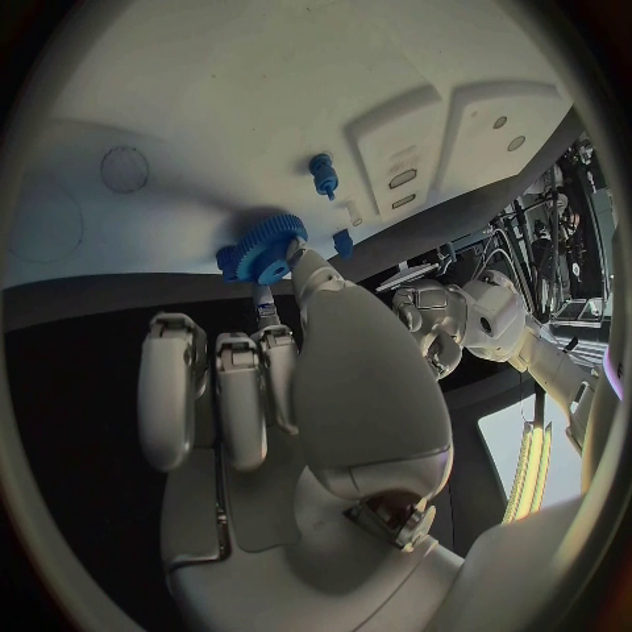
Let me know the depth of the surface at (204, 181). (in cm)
7 cm.
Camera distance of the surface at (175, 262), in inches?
5 in.
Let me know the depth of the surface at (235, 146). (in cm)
6 cm.
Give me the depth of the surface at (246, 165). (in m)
0.08 m.
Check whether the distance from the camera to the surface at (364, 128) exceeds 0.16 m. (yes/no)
No.
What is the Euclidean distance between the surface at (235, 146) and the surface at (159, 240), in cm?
8 cm.
